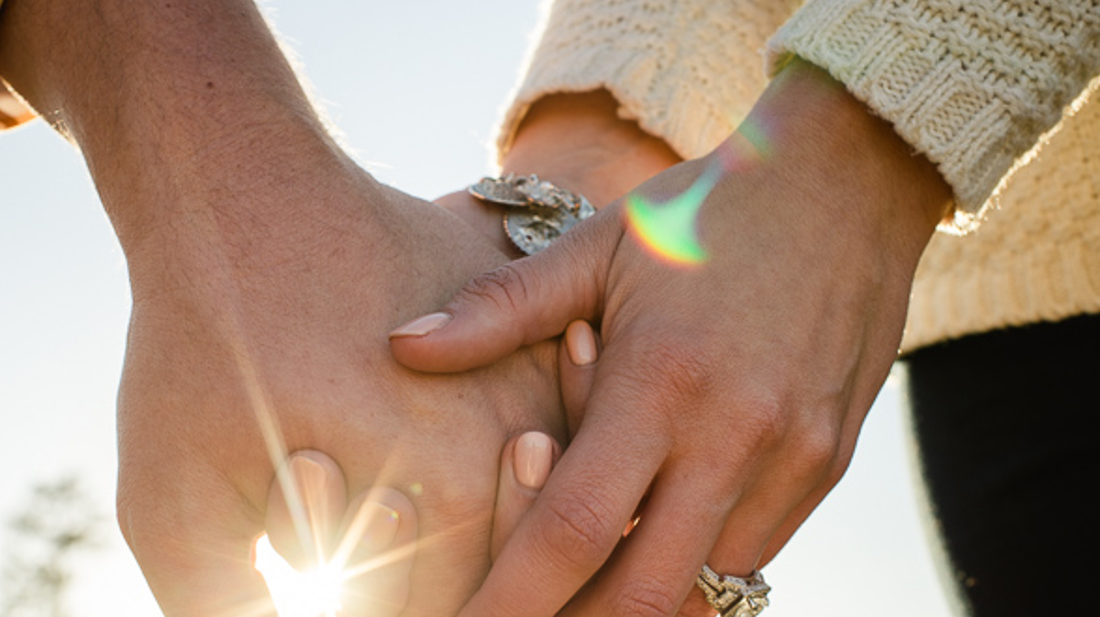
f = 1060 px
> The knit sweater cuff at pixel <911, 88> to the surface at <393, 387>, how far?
Straight line: 16.5 centimeters.
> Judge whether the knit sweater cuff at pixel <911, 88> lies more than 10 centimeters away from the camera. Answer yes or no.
Yes.
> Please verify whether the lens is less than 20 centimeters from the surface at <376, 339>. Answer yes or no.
No.
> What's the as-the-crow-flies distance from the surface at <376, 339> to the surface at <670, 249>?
~8.7 centimeters
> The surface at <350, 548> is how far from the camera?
The surface at <350, 548> sits about 29.9 centimeters away.
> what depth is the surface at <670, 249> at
Estimated at 29.9 centimeters.
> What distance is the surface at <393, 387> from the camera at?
It's roughly 29.8 centimeters from the lens.
